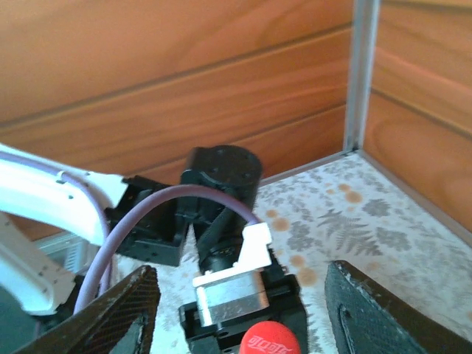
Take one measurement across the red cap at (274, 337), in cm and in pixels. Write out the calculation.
Real span ≈ 2.7 cm
Opposite edges: (243, 337), (296, 337)
Apparent span = 296 - 243 = 53 px
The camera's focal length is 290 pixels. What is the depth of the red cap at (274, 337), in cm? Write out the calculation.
Distance = focal length * real span / apparent span = 290 * 2.7 / 53 = 14.8 cm
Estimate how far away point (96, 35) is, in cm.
54.4
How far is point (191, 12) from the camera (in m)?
0.57
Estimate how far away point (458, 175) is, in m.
0.59
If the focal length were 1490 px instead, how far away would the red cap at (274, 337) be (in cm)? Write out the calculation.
Distance = focal length * real span / apparent span = 1490 * 2.7 / 53 = 75.9 cm
